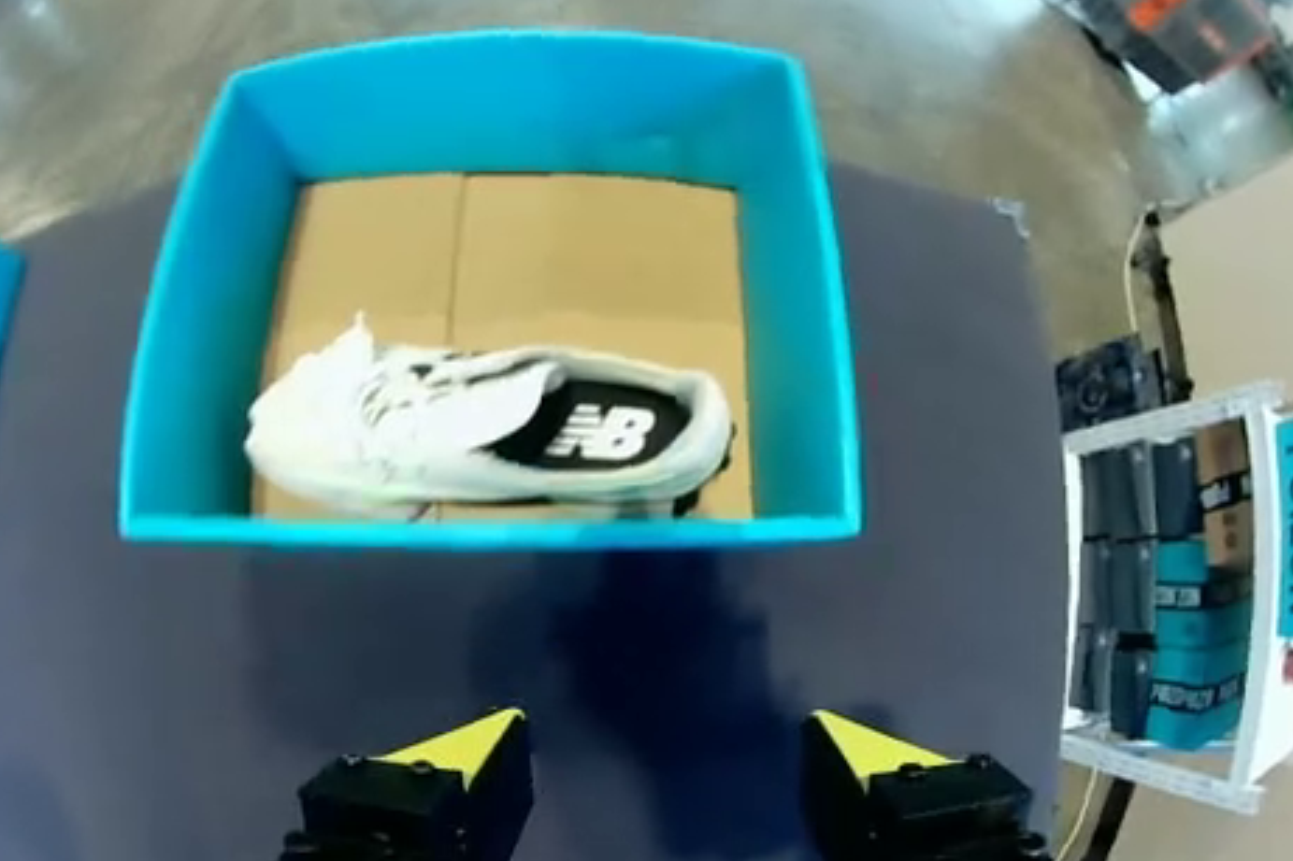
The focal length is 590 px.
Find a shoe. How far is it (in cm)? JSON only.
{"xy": [380, 430], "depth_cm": 27.6}
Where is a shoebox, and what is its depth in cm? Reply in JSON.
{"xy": [610, 192], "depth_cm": 40.0}
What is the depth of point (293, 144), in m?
0.306
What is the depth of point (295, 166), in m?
0.332
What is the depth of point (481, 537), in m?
0.235
